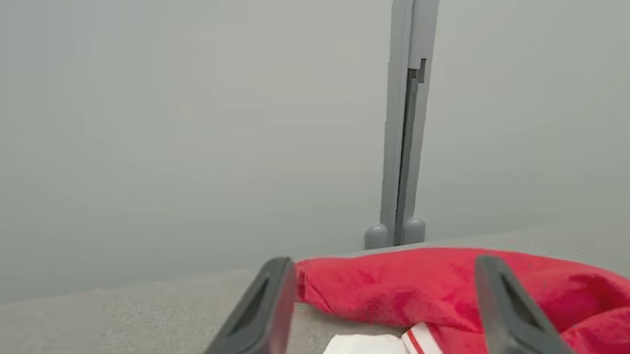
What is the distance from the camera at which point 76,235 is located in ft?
2.04

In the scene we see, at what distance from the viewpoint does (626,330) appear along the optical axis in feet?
0.69

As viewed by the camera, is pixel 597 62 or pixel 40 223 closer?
pixel 40 223

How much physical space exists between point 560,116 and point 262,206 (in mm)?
511

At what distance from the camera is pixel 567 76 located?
69.4cm

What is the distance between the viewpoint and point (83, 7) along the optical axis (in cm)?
52.5

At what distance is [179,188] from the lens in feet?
2.06

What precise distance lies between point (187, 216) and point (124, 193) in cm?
8.0

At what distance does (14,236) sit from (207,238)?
221mm

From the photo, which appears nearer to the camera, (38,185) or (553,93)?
(38,185)

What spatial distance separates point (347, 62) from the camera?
2.005 feet

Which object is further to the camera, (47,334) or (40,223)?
(40,223)

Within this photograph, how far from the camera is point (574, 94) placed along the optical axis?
709mm

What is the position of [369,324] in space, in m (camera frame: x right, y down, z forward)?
(0.039, 0.107, 0.323)

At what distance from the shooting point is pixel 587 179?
0.79 metres

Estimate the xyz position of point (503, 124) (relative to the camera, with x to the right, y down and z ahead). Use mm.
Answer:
(305, -86, 708)

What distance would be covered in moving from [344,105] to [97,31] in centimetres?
29.3

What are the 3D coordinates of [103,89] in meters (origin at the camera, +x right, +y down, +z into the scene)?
(-0.234, -0.097, 0.561)

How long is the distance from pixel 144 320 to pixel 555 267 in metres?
0.30

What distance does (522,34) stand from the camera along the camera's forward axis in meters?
0.65

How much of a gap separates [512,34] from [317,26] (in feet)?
0.97

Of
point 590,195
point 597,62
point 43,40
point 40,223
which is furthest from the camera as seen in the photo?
point 590,195

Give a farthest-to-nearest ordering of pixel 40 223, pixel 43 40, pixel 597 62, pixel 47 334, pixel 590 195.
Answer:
1. pixel 590 195
2. pixel 597 62
3. pixel 40 223
4. pixel 43 40
5. pixel 47 334
